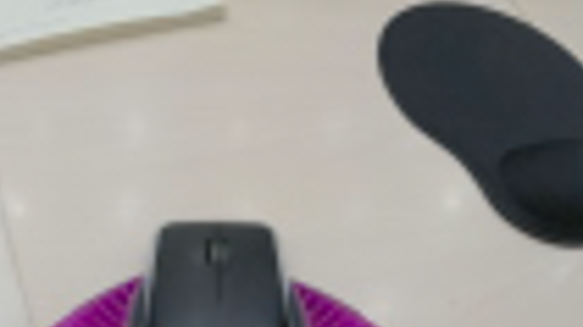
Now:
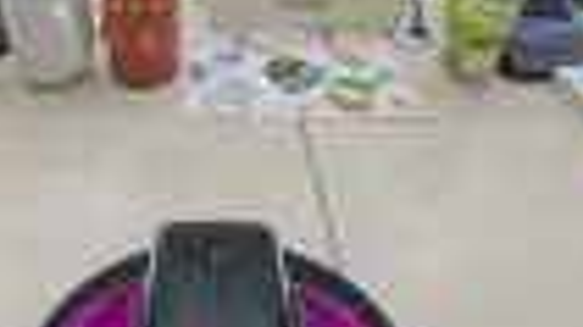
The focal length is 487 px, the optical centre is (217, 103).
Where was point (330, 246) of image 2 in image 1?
[523, 17]
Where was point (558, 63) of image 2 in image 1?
out of view
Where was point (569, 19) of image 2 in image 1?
out of view
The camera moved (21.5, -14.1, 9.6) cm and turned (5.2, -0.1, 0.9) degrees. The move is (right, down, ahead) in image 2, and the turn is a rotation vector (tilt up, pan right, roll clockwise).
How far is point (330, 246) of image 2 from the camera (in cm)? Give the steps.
In image 1: (523, 17)
Lens distortion: too large to triangulate
Depth ~ 29.6 cm
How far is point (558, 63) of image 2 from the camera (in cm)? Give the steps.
In image 1: out of view, so can't triangulate
Depth ~ 44.7 cm
